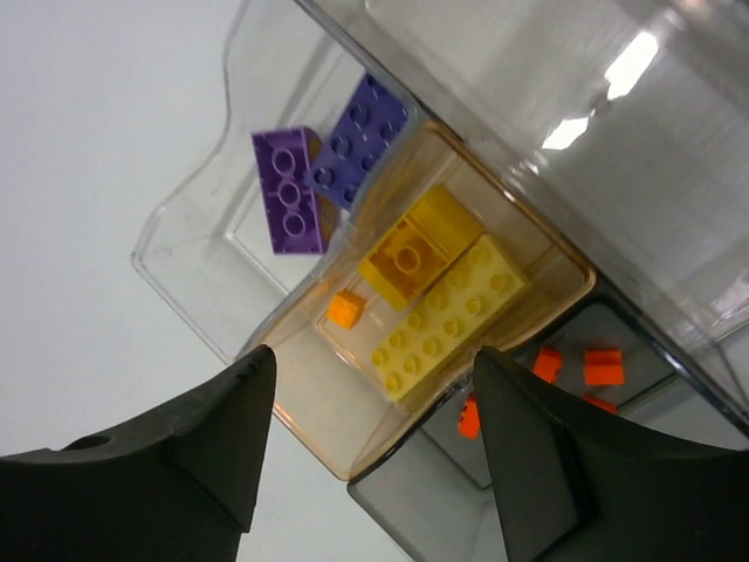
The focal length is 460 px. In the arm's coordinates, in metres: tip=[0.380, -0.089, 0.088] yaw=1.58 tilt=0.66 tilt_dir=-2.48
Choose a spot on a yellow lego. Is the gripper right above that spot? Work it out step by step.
Yellow lego: pixel (435, 231)
Going straight down, the gripper lands at: (452, 278)
Gap right in the image ≈ -0.007 m
Gap up in the image ≈ 0.024 m
Image right, in the arm's axes = (cos(yaw), sin(yaw)) = (cos(1.58), sin(1.58)) = (-0.009, 1.000)
Image up, in the arm's axes = (-sin(yaw), cos(yaw)) = (-1.000, -0.009)
Move = gap right × image right + gap up × image up = -0.007 × (-0.009, 1.000) + 0.024 × (-1.000, -0.009) = (-0.024, -0.007) m
Target = tip + move = (0.380, -0.089) + (-0.024, -0.007) = (0.356, -0.096) m
Length of the move = √((-0.024)² + (-0.007)²) = 0.025 m
Lined up (within 0.02 m)? 0.025 ≥ 0.02, so no
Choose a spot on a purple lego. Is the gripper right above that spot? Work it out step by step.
Purple lego: pixel (302, 219)
Going straight down, the gripper lands at: (452, 278)
Gap right in the image ≈ -0.077 m
Gap up in the image ≈ 0.025 m
Image right, in the arm's axes = (cos(yaw), sin(yaw)) = (cos(1.58), sin(1.58)) = (-0.009, 1.000)
Image up, in the arm's axes = (-sin(yaw), cos(yaw)) = (-1.000, -0.009)
Move = gap right × image right + gap up × image up = -0.077 × (-0.009, 1.000) + 0.025 × (-1.000, -0.009) = (-0.024, -0.077) m
Target = tip + move = (0.380, -0.089) + (-0.024, -0.077) = (0.356, -0.166) m
Length of the move = √((-0.024)² + (-0.077)²) = 0.081 m
Lined up (within 0.02 m)? 0.081 ≥ 0.02, so no
